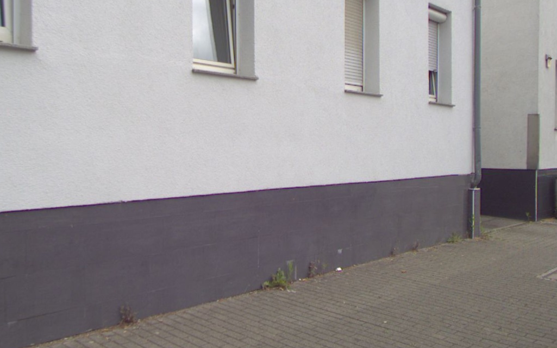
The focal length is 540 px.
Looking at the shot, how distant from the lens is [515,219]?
1172 centimetres

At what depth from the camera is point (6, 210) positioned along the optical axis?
138 inches

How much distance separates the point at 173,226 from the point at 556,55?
1086 centimetres

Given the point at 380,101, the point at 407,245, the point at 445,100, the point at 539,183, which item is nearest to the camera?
the point at 380,101

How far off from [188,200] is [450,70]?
18.8ft

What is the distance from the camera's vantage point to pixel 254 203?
5.35 meters

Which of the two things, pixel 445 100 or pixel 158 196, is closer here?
pixel 158 196

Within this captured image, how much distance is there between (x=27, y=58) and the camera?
142 inches

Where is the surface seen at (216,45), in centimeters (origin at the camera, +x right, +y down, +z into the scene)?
(-69, -136, 585)

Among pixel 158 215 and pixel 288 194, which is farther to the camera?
pixel 288 194

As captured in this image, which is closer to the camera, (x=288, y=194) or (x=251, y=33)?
(x=251, y=33)

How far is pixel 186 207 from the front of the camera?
470cm

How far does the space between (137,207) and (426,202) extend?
508cm

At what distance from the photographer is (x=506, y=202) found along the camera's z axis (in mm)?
12262

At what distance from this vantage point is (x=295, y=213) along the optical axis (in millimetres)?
5885

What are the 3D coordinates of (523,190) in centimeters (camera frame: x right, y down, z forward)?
(510, 33, 1204)

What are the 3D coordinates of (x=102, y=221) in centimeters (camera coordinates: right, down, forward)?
(-136, 35, 405)

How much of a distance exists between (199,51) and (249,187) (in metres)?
1.66

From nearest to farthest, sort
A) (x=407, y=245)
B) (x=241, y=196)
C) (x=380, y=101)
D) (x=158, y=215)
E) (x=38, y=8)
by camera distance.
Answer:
(x=38, y=8) < (x=158, y=215) < (x=241, y=196) < (x=380, y=101) < (x=407, y=245)

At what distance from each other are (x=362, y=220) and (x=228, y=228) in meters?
2.36

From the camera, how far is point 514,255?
7.77 metres

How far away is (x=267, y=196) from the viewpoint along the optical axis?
216 inches

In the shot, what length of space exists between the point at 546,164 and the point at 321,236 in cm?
774
